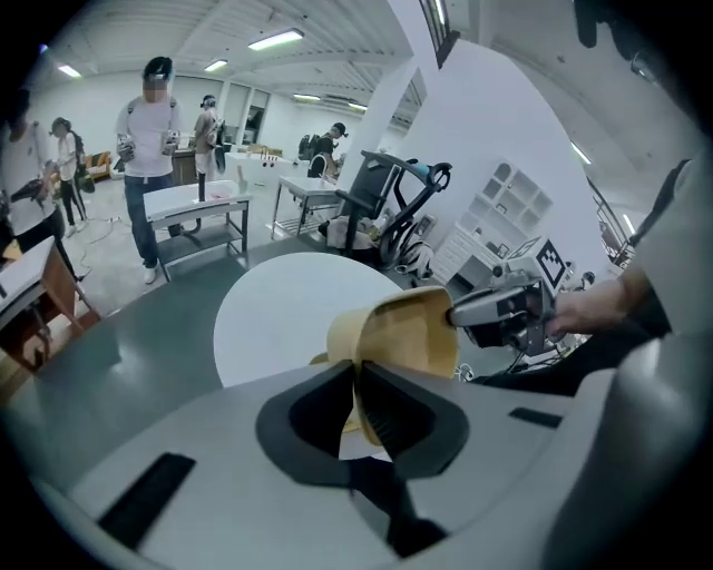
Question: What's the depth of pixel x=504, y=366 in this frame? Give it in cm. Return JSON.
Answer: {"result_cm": 144}

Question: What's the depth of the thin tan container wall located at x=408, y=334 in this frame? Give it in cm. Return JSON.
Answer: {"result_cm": 18}

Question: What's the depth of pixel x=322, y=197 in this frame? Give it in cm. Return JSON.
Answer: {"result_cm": 165}

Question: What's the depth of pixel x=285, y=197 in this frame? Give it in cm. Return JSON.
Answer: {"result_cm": 292}

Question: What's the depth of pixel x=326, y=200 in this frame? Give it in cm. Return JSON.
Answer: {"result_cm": 174}

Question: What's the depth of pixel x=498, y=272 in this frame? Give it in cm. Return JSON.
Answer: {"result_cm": 23}

